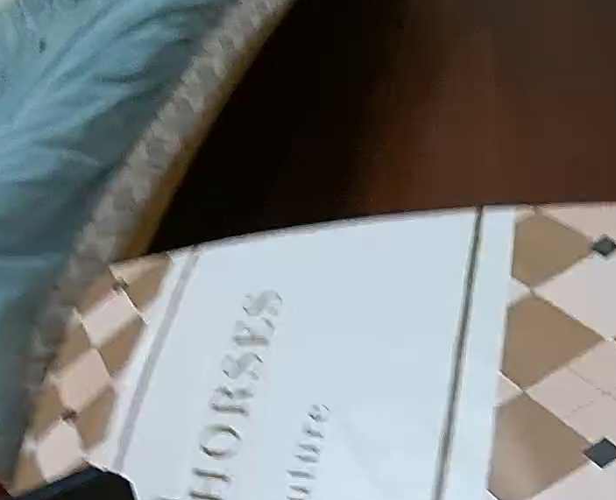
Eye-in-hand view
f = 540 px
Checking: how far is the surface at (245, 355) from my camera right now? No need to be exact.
34 centimetres
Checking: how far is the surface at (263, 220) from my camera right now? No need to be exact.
121 centimetres
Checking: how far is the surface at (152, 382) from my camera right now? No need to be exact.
37 centimetres
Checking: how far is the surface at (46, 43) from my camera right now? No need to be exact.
149 centimetres
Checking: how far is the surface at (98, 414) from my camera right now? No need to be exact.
38 centimetres
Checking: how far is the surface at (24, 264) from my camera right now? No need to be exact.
49 centimetres
